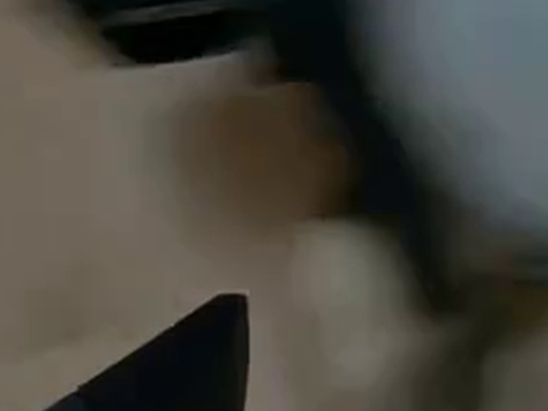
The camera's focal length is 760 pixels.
Depth-wise, the point at column 130, row 405 or the point at column 356, row 214: which comes first?
the point at column 130, row 405
What's the range from the camera to the point at column 10, row 207?
roughly 22.5 cm
Quick one: the point at column 288, row 327 or the point at column 238, row 337, which is farther out from the camera?
the point at column 288, row 327
From where this photo was taken, how far away is the point at column 186, row 224?
roughly 21.7 cm
So how far away from us is the point at column 389, row 205 in this picture?
roughly 19.9 cm
